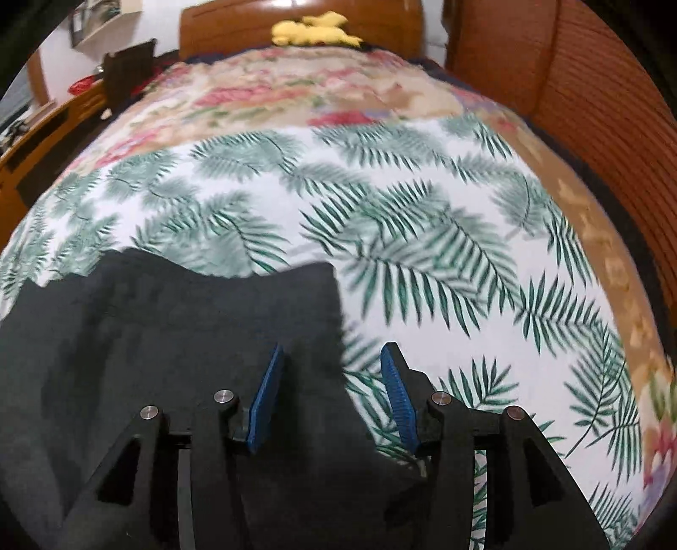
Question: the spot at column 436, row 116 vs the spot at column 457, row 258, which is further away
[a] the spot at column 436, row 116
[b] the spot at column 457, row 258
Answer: [a]

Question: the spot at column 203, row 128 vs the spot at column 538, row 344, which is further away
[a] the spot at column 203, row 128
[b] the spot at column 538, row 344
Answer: [a]

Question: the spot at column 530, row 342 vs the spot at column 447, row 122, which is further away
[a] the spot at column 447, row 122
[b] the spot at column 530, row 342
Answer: [a]

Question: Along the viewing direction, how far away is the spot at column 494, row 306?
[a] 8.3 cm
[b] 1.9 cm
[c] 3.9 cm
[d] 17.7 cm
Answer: [d]

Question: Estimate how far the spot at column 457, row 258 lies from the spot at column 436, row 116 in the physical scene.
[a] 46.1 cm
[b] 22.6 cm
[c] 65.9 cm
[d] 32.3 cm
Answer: [d]

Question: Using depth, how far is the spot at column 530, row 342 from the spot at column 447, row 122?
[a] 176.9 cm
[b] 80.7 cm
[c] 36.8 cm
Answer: [c]

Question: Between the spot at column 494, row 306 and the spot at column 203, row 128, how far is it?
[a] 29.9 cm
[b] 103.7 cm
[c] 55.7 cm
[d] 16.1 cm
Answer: [c]

